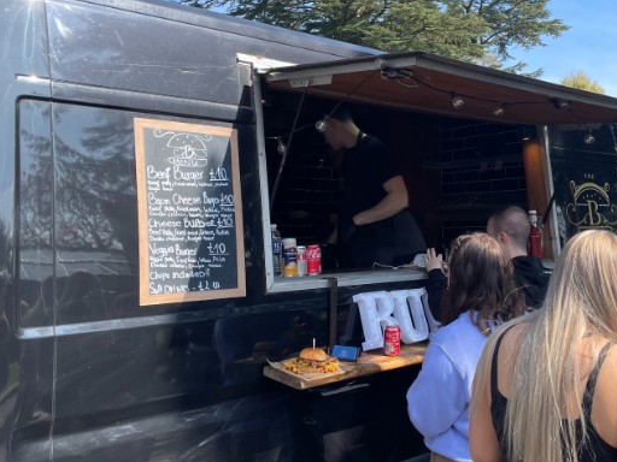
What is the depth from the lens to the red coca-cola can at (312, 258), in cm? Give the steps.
Edges: (313, 244), (313, 275)
Real size across the view ≈ 15.4 cm
Size in pixels = 275 - 244 = 31 px
Focal length ≈ 700 px
Distance = focal length · real size / size in pixels = 700 · 15.4 / 31 = 347.7 cm
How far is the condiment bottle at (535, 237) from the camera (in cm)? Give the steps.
Edges: (533, 210), (537, 258)
Real size across the view ≈ 32.4 cm
Size in pixels = √((537 - 533)² + (258 - 210)²) = 48 px
Distance = focal length · real size / size in pixels = 700 · 32.4 / 48 = 472.5 cm
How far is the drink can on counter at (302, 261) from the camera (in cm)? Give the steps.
Edges: (301, 245), (302, 276)
Real size across the view ≈ 15.4 cm
Size in pixels = √((302 - 301)² + (276 - 245)²) = 31 px
Distance = focal length · real size / size in pixels = 700 · 15.4 / 31 = 347.7 cm
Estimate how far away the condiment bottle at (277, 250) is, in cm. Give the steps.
Edges: (275, 224), (278, 276)
Real size across the view ≈ 26.3 cm
Size in pixels = √((278 - 275)² + (276 - 224)²) = 52 px
Distance = focal length · real size / size in pixels = 700 · 26.3 / 52 = 354.0 cm
